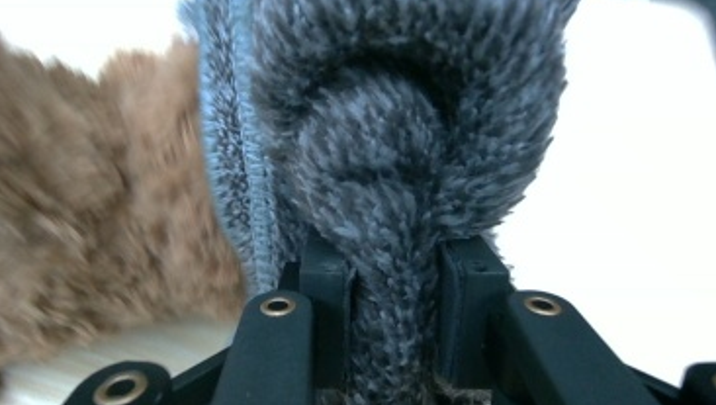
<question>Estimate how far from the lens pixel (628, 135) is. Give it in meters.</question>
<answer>Depth: 0.257 meters.</answer>
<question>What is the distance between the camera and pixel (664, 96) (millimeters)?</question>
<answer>Roughly 274 millimeters.</answer>
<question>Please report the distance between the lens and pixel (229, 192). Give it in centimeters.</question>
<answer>Somewhere near 10.4 centimeters.</answer>
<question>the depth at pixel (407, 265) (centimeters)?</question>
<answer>Pixel (407, 265) sits about 8.1 centimeters away.</answer>
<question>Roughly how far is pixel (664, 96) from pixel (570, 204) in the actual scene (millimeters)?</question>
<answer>~114 millimeters</answer>
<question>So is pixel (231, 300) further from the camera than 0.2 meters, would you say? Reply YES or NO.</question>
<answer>NO</answer>
